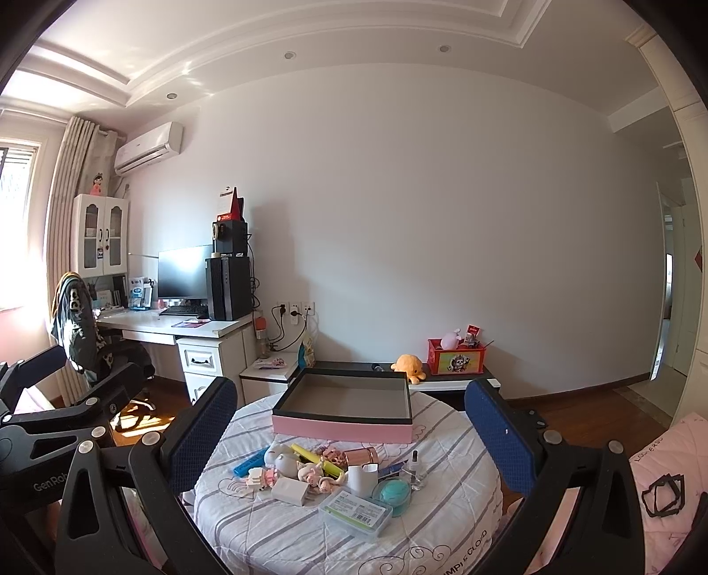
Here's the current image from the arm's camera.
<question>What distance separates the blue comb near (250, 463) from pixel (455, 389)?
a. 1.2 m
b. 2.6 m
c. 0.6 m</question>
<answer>a.</answer>
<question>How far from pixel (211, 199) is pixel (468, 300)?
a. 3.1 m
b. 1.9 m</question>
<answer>b.</answer>
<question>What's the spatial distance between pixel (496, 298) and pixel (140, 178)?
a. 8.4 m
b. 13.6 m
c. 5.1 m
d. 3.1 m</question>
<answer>d.</answer>
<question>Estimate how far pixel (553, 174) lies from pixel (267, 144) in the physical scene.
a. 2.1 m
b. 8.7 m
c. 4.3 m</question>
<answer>a.</answer>
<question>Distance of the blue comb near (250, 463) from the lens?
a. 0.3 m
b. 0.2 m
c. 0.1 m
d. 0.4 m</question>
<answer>d.</answer>
